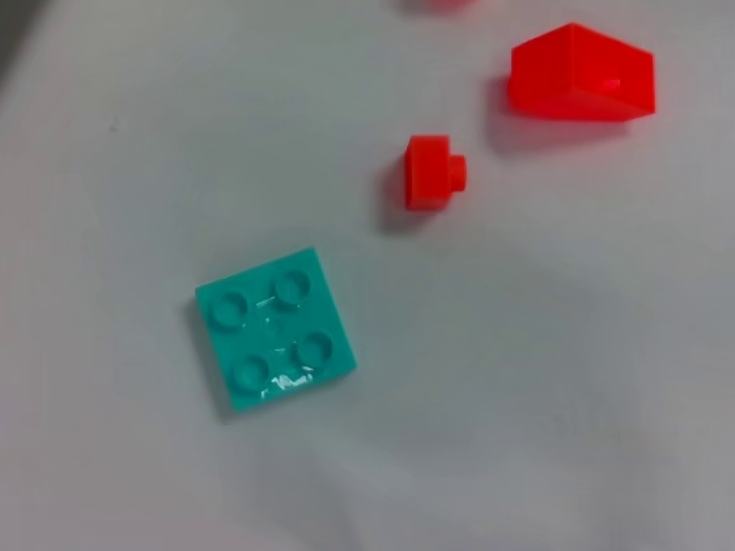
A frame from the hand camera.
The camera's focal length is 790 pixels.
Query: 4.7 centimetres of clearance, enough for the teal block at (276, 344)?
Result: Yep.
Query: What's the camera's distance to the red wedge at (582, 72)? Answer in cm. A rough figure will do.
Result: 18 centimetres.
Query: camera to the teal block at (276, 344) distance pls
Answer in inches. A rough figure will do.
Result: 8 inches or so.
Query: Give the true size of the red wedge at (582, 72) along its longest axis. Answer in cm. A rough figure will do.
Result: I'd guess 3 centimetres.
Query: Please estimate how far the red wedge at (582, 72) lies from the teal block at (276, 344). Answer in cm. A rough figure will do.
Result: Close to 10 centimetres.
